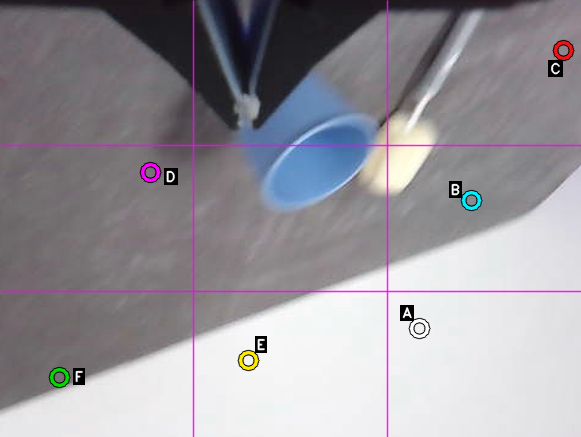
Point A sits 90 cm from the camera.
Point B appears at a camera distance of 88 cm.
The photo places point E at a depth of 79 cm.
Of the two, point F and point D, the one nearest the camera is point D.
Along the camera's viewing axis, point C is 63 cm out.
